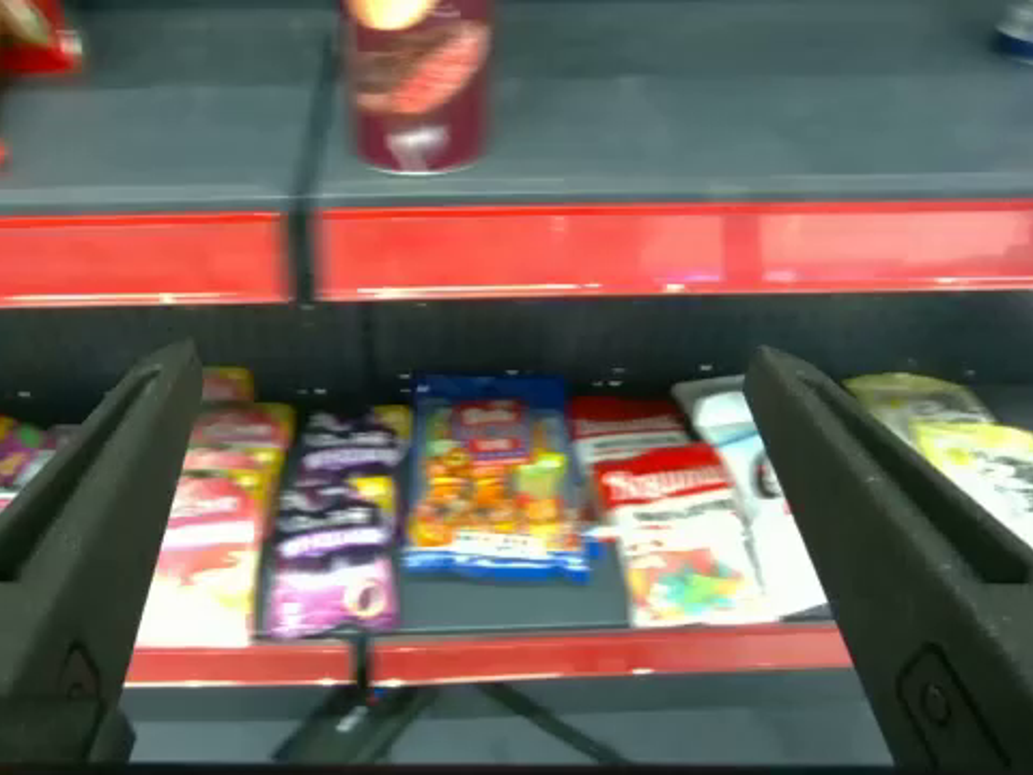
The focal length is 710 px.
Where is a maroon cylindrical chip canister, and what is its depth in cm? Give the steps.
Location: (425, 87)
Edge pixels: (349, 86), (485, 86)
Size in pixels = 485 - 349 = 136 px
True size ≈ 6.0 cm
Distance = focal length × true size / size in pixels = 710 × 6.0 / 136 = 31.3 cm
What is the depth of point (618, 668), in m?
0.623
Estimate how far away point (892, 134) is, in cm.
36.0
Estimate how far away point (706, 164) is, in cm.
33.5
